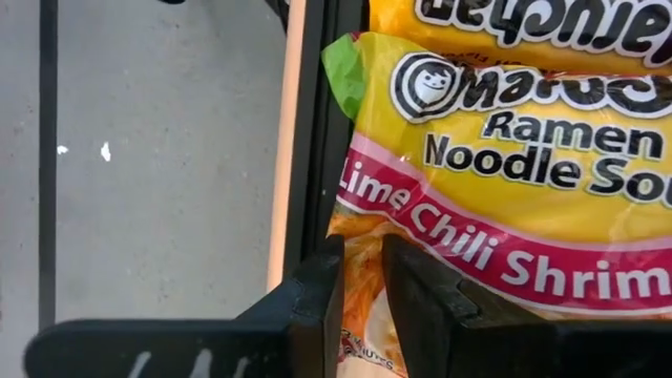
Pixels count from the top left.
Depth estimate for the surface at (339, 211), please. Answer in cm. Tell me briefly.
=> Roughly 9.8 cm from the viewpoint.
how much further back is the surface at (204, 312) compared to the surface at (492, 96)
Answer in cm. Tell me briefly.
=> About 102.3 cm further away.
I want to know how far the surface at (44, 65) is from the camera. Answer in cm. Tell me briefly.
=> About 112.0 cm from the camera.
How far off is the surface at (144, 295) from whoever took this picture (cm)? Tell me briefly.
=> About 114.8 cm from the camera.
Give the depth of the surface at (81, 123) relative to the camera. Answer in cm. Tell me briefly.
=> The camera is 111.9 cm from the surface at (81, 123).
How long would a straight line from the surface at (145, 230) to the surface at (339, 211) be (cm)? Tell me briefly.
=> roughly 121.1 cm
